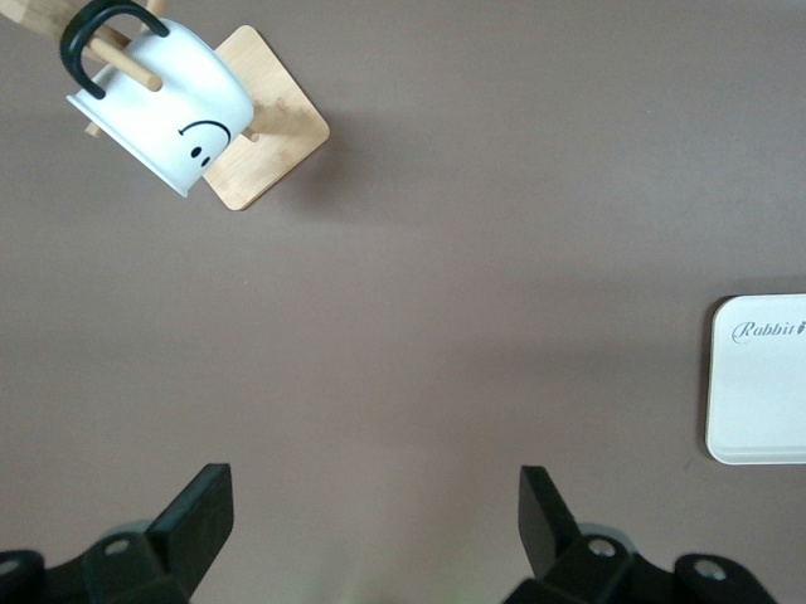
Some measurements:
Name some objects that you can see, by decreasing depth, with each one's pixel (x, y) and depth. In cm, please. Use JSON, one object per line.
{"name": "white plastic box", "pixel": [757, 404], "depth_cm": 61.7}
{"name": "wooden mug rack", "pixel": [286, 127], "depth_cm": 59.0}
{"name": "white mug", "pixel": [178, 130], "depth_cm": 32.6}

